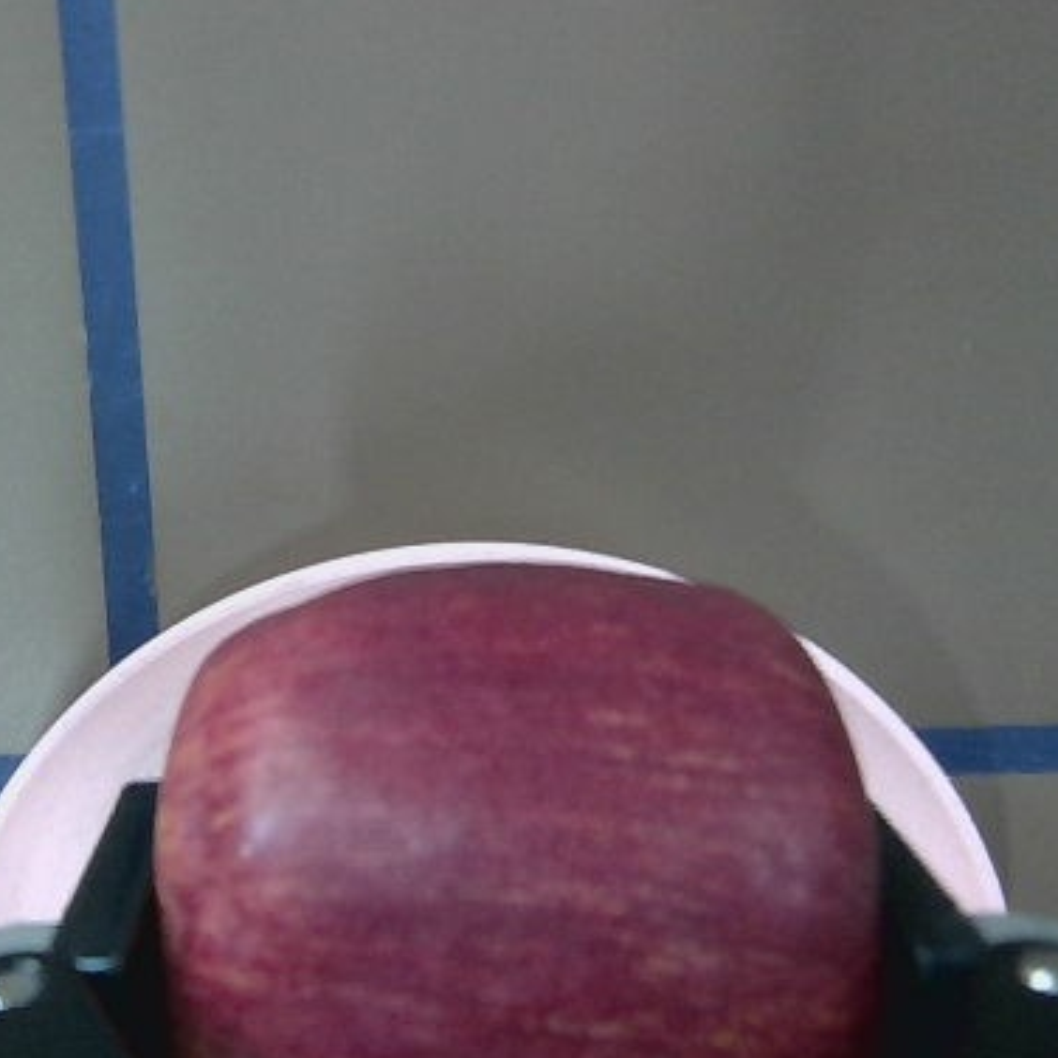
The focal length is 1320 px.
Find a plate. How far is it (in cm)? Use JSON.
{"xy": [108, 741], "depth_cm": 23.7}
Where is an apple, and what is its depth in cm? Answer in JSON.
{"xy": [516, 837], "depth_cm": 11.5}
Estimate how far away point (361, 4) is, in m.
0.23
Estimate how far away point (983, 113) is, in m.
0.23
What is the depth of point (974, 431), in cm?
24.5
